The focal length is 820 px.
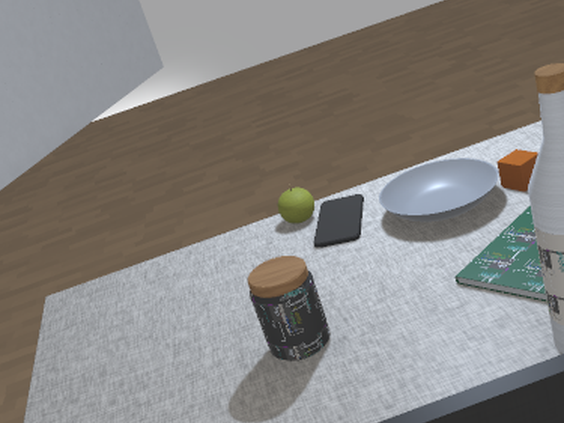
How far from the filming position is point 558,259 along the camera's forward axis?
0.792 meters

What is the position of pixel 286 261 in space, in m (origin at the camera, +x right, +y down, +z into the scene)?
(0.006, 0.060, 0.986)

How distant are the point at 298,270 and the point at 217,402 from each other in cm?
18.4

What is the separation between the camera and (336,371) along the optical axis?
0.943 meters

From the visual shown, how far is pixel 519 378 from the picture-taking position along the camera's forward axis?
0.655 meters

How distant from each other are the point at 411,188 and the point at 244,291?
31.6 centimetres

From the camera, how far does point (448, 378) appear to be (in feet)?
2.858

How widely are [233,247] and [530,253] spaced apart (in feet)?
1.609

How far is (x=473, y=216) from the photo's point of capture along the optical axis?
1.179 meters

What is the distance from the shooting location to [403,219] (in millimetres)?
1235

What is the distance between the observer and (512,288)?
97.3 cm

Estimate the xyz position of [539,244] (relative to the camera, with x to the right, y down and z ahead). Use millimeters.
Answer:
(256, 33, 810)

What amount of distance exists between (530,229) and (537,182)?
0.314m

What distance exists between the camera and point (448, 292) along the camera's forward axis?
40.14 inches
